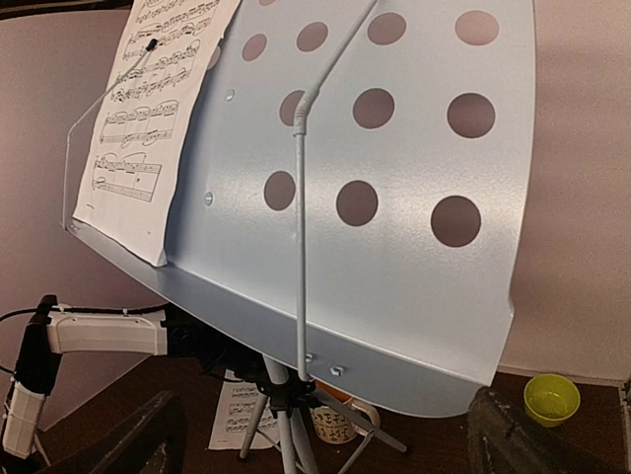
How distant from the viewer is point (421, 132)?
5.02 inches

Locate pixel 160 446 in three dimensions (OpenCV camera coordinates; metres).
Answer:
(-0.045, 0.060, 0.074)

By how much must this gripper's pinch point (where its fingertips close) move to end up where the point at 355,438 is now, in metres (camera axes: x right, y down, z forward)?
(0.061, 0.310, 0.429)

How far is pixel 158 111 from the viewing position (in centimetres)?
22.6

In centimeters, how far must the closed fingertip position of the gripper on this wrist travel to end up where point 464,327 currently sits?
6.1

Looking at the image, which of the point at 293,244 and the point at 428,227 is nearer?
the point at 428,227

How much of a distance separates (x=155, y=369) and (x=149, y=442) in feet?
2.733

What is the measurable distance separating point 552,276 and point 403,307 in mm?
546

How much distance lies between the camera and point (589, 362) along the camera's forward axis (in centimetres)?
50.5

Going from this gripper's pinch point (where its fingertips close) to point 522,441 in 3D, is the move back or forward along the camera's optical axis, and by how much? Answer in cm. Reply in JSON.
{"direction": "back", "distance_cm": 3.3}

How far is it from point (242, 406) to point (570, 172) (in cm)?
75.9

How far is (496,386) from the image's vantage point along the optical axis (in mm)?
564

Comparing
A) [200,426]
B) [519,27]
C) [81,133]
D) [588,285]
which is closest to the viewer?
[519,27]

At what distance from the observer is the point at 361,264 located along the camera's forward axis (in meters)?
0.140

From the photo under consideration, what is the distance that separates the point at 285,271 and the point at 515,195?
4.23 inches

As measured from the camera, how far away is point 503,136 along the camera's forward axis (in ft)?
0.362

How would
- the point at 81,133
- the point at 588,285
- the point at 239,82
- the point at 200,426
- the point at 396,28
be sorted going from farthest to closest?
1. the point at 81,133
2. the point at 200,426
3. the point at 588,285
4. the point at 239,82
5. the point at 396,28

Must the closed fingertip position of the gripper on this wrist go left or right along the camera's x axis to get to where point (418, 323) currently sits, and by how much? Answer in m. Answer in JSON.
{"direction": "right", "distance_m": 0.037}

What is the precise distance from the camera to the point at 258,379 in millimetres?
321

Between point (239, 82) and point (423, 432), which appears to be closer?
point (239, 82)

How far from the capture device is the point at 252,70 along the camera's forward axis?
0.179 m

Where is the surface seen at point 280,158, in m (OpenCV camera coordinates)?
(-0.020, -0.038, 0.164)

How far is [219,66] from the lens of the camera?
0.196 metres

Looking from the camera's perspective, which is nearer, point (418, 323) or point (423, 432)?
point (418, 323)

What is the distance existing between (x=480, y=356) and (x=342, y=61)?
14.4cm

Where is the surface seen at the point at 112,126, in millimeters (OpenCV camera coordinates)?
(-204, -106, 274)

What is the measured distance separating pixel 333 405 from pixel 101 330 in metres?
0.313
